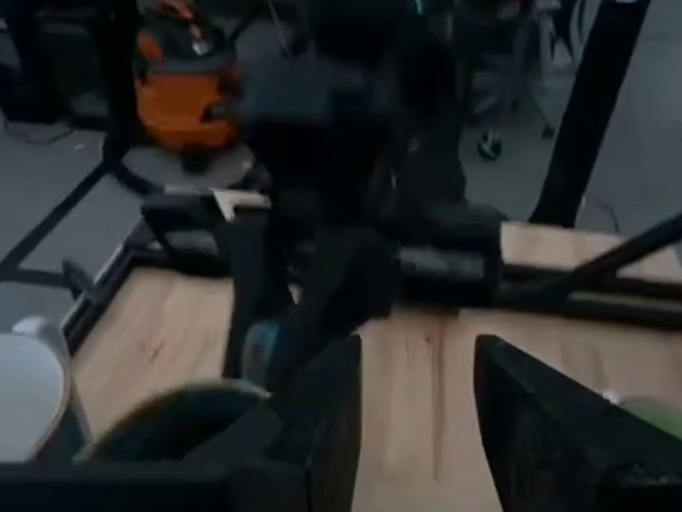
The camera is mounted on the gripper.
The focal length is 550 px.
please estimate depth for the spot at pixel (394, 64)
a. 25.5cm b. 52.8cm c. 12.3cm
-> a
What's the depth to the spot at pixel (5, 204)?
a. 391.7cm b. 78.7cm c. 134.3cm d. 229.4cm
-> d
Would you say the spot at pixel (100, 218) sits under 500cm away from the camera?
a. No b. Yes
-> b
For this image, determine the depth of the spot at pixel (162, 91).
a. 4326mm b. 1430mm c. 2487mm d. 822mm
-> c
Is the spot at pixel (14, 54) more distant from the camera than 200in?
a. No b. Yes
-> a
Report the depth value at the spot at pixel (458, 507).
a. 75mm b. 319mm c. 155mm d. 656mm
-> b
